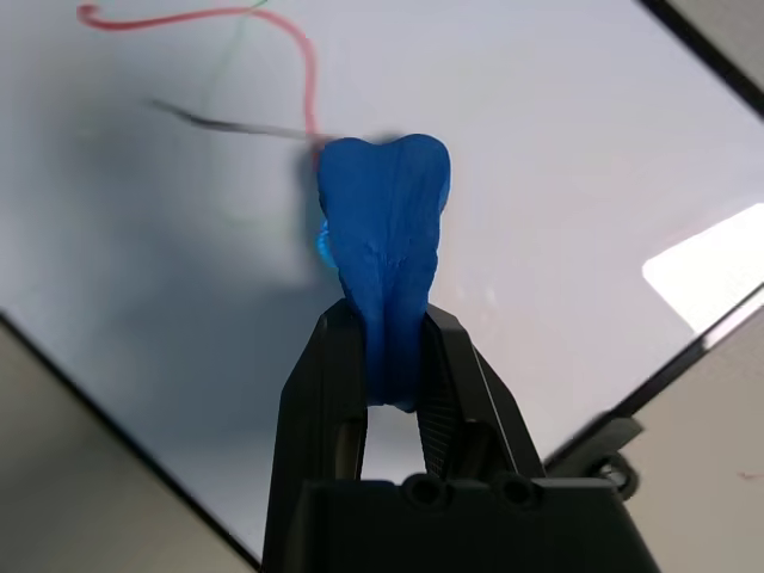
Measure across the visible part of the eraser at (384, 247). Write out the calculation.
Real span ≈ 6.8 cm
Edge pixels: (384, 143), (384, 404)
Span in pixels = 404 - 143 = 261 px
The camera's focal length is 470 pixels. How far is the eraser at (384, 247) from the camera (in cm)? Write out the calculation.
Distance = focal length · real span / span in pixels = 470 · 6.8 / 261 = 12.2 cm
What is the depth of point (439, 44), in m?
0.152
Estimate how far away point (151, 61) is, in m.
0.155
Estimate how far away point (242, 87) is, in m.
0.155
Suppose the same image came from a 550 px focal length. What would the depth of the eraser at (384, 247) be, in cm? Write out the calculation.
Distance = focal length · real span / span in pixels = 550 · 6.8 / 261 = 14.3 cm
